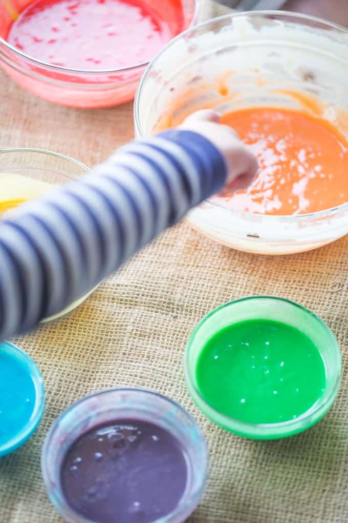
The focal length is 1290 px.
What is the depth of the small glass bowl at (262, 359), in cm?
98.0
